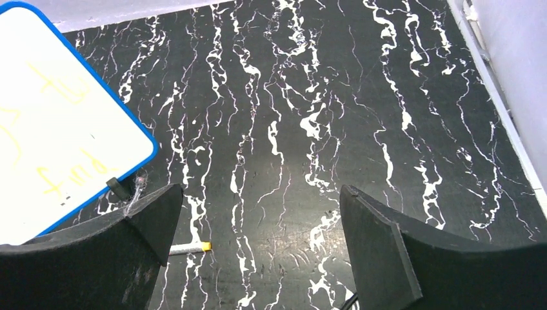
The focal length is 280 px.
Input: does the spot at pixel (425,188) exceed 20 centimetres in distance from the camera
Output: Yes.
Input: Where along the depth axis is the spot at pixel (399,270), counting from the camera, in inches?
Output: That's 3.3 inches.
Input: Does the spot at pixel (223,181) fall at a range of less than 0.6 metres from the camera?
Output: Yes.
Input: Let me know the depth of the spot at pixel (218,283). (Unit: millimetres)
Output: 321 millimetres or so.
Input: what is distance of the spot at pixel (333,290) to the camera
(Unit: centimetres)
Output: I'd estimate 30.0 centimetres.
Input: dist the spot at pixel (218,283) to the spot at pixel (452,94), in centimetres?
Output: The distance is about 38.2 centimetres.
